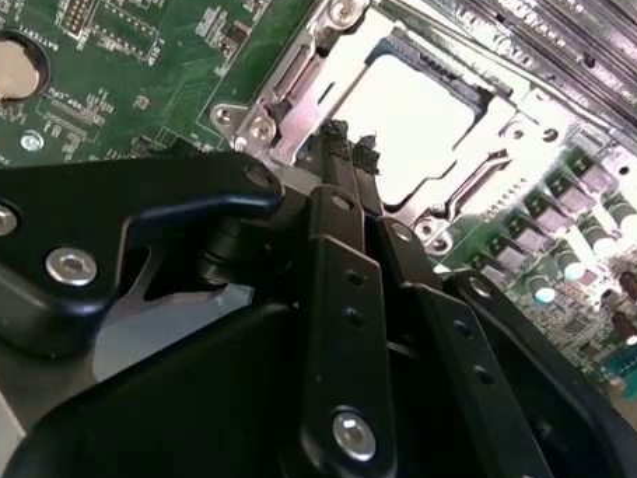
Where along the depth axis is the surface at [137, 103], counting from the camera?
18.1 cm.
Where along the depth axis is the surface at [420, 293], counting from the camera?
9.9 cm.
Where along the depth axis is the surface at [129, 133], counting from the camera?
18.8 cm.
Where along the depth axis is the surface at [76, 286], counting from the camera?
6.9 cm.
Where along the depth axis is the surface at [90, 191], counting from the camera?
8.5 cm.
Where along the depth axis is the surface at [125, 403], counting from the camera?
6.2 cm.
